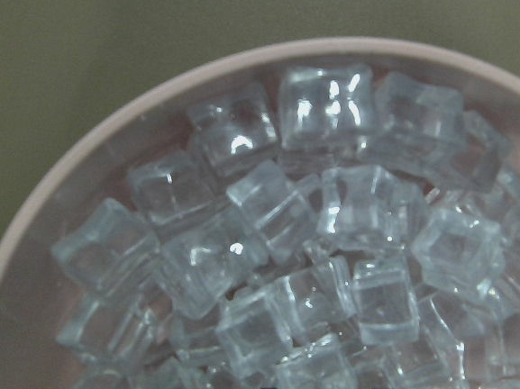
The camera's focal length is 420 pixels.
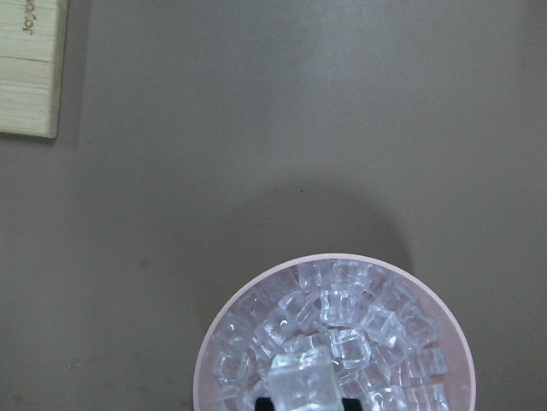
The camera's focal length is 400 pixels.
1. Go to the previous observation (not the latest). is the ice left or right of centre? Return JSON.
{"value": "right"}
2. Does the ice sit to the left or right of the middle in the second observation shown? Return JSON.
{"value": "right"}
